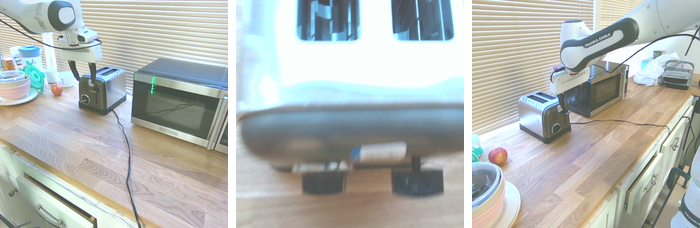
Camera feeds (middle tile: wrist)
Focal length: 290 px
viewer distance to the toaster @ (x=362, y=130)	0.16 m.
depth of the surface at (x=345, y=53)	0.16 m.
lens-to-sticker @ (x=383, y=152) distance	0.16 m.
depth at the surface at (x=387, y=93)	0.16 m.
